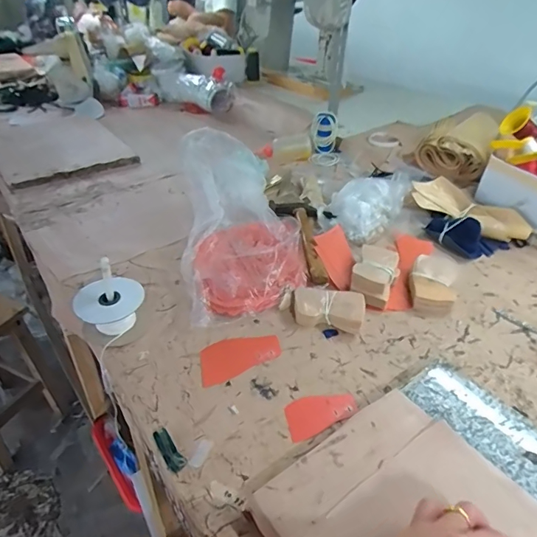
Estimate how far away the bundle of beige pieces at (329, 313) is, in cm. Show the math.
Opposite edges: (292, 303), (365, 313)
True size ≈ 10.9 cm
Apparent size = √((365 − 292)² + (313 − 303)²) = 74 px
Focal length ≈ 430 px
Depth = focal length × true size / apparent size = 430 × 10.9 / 74 = 63.3 cm
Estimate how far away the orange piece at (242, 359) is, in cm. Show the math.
Opposite edges: (201, 374), (278, 340)
True size ≈ 11.5 cm
Apparent size = √((278 − 201)² + (374 − 340)²) = 84 px
Depth = focal length × true size / apparent size = 430 × 11.5 / 84 = 58.9 cm
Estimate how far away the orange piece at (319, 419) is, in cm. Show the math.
Opposite edges: (287, 424), (355, 401)
True size ≈ 8.5 cm
Apparent size = √((355 − 287)² + (424 − 401)²) = 72 px
Depth = focal length × true size / apparent size = 430 × 8.5 / 72 = 50.8 cm
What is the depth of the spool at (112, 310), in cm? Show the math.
Opposite edges: (72, 301), (143, 301)
True size ≈ 10.0 cm
Apparent size = 143 − 72 = 71 px
Depth = focal length × true size / apparent size = 430 × 10.0 / 71 = 60.6 cm
